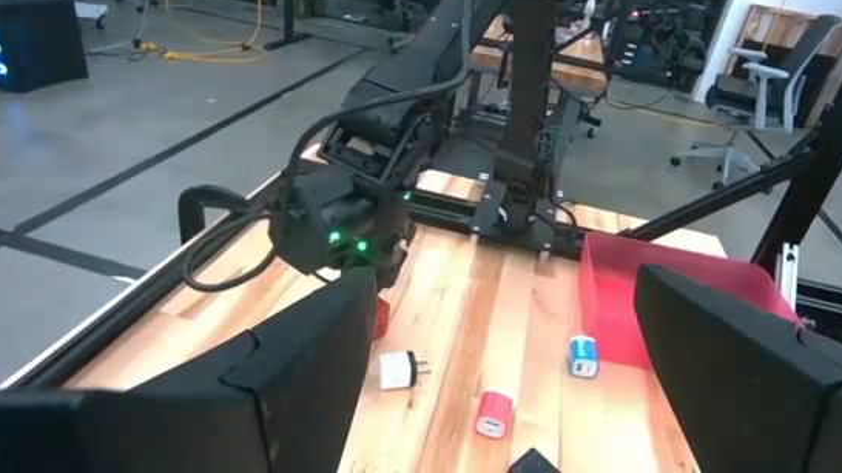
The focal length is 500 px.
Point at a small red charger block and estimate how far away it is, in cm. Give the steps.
Location: (492, 424)
Edge pixels: (489, 437), (500, 393)
Apparent size = √((500 - 489)² + (437 - 393)²) = 45 px
Actual size ≈ 4.2 cm
Depth = focal length × actual size / apparent size = 500 × 4.2 / 45 = 46.7 cm
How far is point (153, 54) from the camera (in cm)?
420.0
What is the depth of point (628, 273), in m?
0.72
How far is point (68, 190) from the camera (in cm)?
228.9
